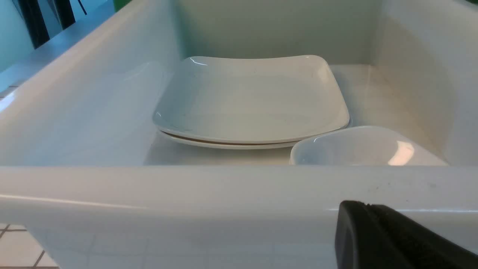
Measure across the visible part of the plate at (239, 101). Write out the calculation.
Actual size ≈ 24.0 cm
Opposite edges: (159, 101), (343, 98)
Size in the image = √((343 - 159)² + (101 - 98)²) = 184 px
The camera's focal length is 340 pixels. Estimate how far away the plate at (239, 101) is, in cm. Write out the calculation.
Distance = focal length · actual size / size in the image = 340 · 24.0 / 184 = 44.3 cm
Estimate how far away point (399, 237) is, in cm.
9.0
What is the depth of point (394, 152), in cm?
31.1
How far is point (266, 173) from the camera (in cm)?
13.5
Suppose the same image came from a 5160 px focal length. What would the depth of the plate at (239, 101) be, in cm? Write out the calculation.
Distance = focal length · actual size / size in the image = 5160 · 24.0 / 184 = 673.0 cm
